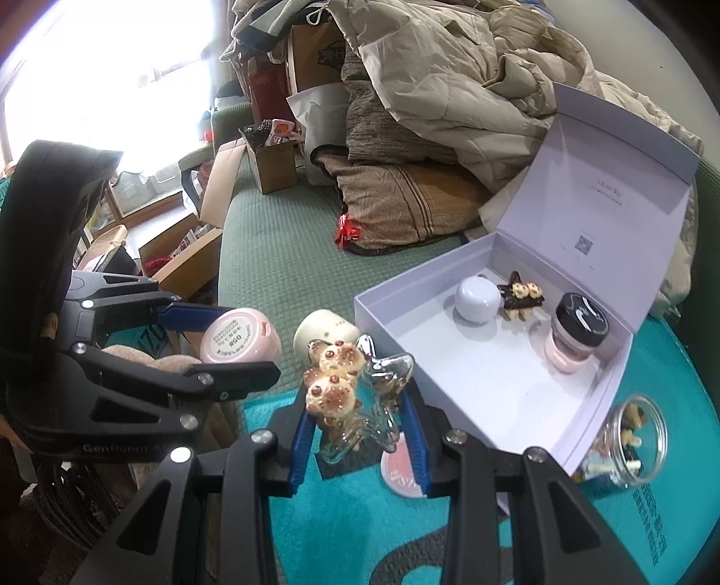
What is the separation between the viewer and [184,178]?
1.03 m

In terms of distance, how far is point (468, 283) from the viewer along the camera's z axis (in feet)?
0.90

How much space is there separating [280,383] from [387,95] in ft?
1.15

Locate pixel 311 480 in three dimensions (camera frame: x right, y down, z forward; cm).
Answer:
(-3.7, 13.5, 18.5)

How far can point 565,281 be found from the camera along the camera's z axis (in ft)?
0.83

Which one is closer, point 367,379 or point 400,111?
point 367,379

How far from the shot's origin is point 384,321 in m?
0.28

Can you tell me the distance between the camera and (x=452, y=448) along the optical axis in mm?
73

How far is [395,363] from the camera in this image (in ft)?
0.39

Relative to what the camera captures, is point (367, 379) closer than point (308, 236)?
Yes

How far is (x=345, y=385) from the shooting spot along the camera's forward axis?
0.346 feet

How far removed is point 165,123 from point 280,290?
8.797ft

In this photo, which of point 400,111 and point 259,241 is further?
point 259,241

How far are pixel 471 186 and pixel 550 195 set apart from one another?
14.3 centimetres

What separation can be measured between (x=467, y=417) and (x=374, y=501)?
9.6 centimetres

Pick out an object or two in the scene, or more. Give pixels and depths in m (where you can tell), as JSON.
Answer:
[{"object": "clear star-shaped hair clip", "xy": [360, 396]}, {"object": "dark star clip", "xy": [522, 297], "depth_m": 0.267}, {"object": "flat pink disc", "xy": [401, 475], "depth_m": 0.177}, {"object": "white box", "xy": [599, 396]}, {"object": "pale round case", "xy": [477, 299], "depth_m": 0.262}, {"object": "black-lidded pink jar", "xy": [574, 333], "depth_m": 0.206}]

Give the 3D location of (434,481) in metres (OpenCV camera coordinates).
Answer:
(0.021, 0.048, 0.065)

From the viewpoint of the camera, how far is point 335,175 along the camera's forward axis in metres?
0.43
